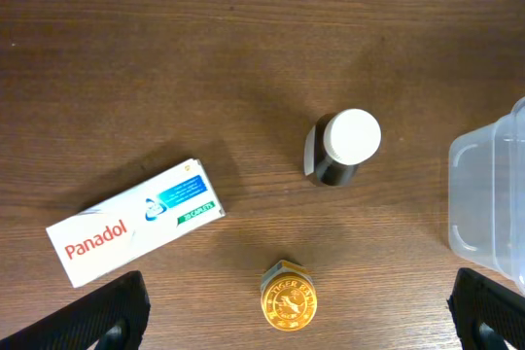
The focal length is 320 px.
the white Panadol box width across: 4.9cm
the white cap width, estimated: 3.2cm
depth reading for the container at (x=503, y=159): 23.2cm
